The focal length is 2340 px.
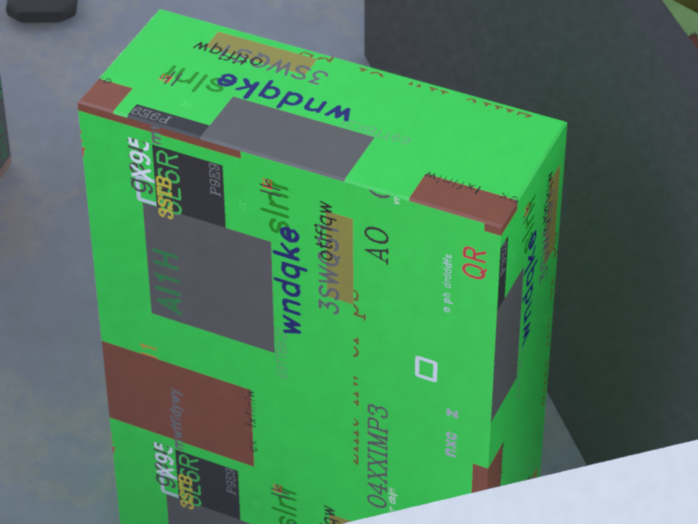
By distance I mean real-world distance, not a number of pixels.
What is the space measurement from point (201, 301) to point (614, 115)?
0.157 meters

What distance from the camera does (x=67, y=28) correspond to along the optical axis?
1.139 meters

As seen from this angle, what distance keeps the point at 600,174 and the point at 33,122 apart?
1.127ft

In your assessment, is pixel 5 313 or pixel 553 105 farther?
pixel 5 313

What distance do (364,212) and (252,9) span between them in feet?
1.417

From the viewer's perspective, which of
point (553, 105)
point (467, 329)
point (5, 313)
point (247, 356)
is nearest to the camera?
point (467, 329)

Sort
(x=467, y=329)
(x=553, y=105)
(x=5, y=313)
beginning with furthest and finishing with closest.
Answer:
(x=5, y=313)
(x=553, y=105)
(x=467, y=329)

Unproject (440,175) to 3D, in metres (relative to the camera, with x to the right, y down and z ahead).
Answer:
(0.029, -0.027, 0.733)

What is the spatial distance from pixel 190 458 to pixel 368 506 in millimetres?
72

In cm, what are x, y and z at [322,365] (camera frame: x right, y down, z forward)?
(-0.9, 3.5, 79.1)

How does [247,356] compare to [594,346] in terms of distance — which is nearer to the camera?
[247,356]

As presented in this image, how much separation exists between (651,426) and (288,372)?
0.453 ft

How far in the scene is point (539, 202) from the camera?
0.750 m

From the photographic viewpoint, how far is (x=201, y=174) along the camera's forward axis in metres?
0.758

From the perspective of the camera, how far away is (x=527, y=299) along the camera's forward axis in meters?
0.771

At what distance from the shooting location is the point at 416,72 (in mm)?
1042

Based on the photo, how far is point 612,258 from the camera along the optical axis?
84.5 centimetres

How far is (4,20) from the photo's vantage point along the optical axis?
1145 mm

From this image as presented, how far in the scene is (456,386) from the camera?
76.8cm

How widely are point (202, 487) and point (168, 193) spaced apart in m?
0.140

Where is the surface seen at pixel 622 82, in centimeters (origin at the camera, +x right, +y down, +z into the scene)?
(9.3, -6.1, 79.8)

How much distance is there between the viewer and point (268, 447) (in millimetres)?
831

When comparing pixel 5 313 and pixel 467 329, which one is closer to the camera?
pixel 467 329
